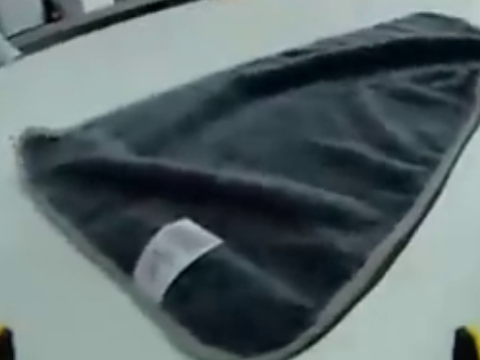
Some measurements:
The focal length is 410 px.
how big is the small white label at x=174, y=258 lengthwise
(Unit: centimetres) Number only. 5.0
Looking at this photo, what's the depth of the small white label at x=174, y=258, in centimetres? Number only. 21.2
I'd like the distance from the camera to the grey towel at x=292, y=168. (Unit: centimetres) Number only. 28.3
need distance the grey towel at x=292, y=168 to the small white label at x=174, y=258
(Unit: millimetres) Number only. 110
